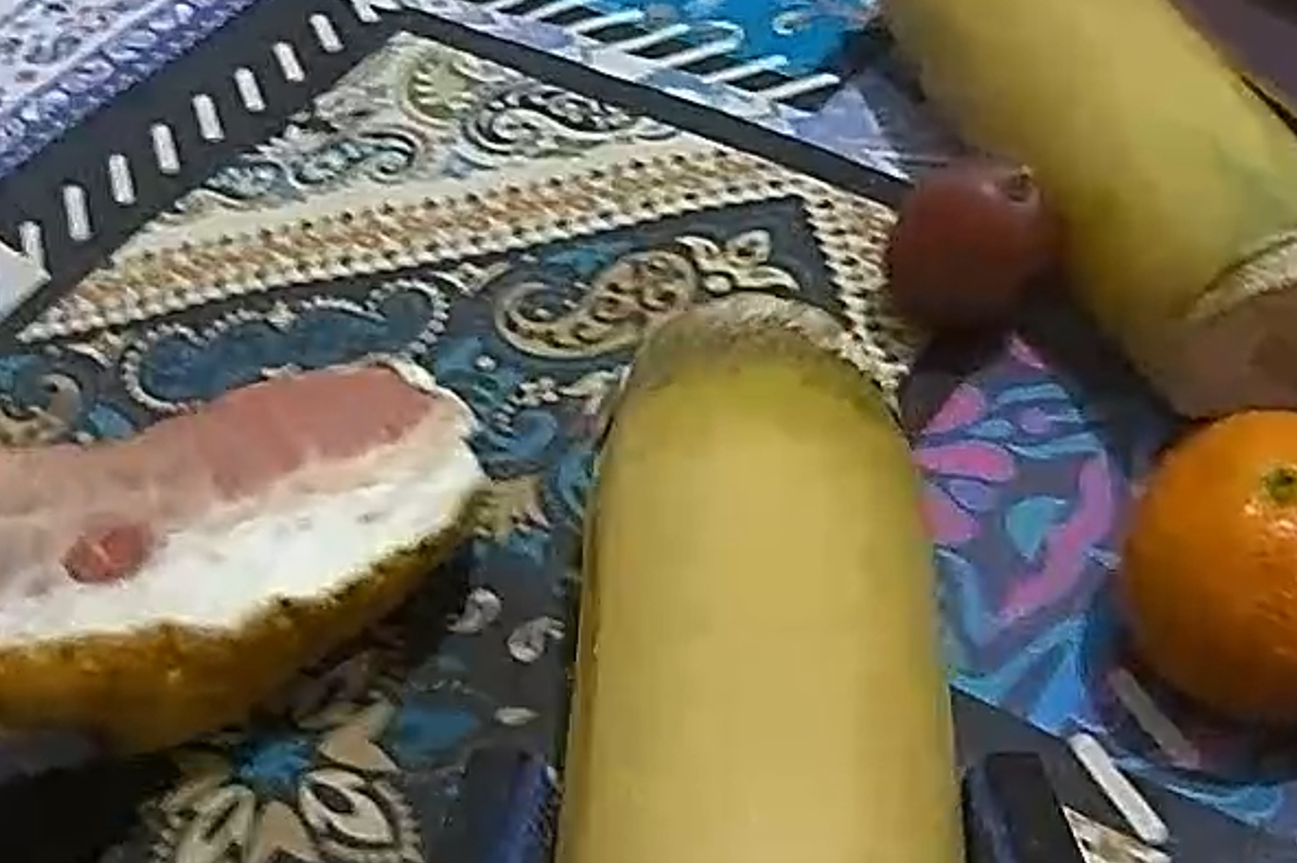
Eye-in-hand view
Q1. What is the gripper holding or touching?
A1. It seems to have a long, rounded yellow object between its jaws.

Q2. What's the minimum gripper opening that fits around the small dark red fruit at <965, 244> in cm? Just the number.
A2. 2.4

Q3. What is the depth value of the small dark red fruit at <965, 244> in cm? Just the number.
A3. 16.7

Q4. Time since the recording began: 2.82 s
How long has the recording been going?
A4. The recording has been going for 2.82 seconds.

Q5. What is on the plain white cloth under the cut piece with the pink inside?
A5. The cloth isn't plain white; it's dark and patterned.

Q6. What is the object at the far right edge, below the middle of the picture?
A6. An orange citrus fruit

